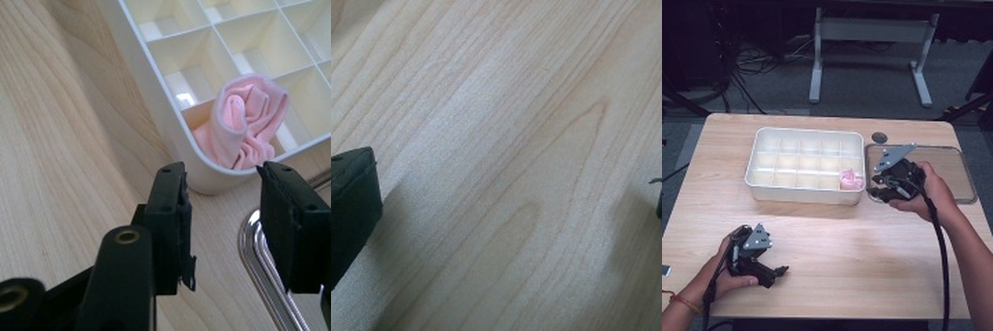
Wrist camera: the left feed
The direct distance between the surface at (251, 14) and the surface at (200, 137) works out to 11.0 cm.
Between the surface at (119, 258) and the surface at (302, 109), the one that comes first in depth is the surface at (119, 258).
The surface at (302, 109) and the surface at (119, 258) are 24.2 cm apart.
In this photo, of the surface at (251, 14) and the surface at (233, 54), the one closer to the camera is the surface at (251, 14).
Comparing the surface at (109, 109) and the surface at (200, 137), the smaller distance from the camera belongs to the surface at (200, 137).
